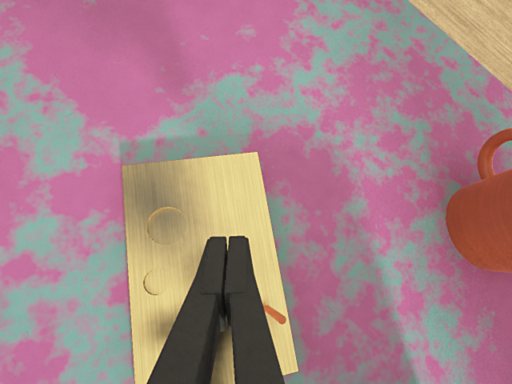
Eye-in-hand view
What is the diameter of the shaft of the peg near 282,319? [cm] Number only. 0.4
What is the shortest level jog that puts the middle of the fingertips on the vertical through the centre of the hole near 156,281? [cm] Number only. 4.5
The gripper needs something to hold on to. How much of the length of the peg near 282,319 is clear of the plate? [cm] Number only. 4.0
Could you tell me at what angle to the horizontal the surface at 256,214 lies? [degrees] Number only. 0
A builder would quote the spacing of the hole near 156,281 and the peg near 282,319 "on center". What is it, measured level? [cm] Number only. 7.5
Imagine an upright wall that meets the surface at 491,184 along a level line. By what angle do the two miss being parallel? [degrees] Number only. 3
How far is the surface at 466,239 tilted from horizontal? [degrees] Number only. 87
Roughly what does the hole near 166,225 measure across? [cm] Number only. 2.6
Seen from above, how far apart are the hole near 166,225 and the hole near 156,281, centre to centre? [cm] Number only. 3.7
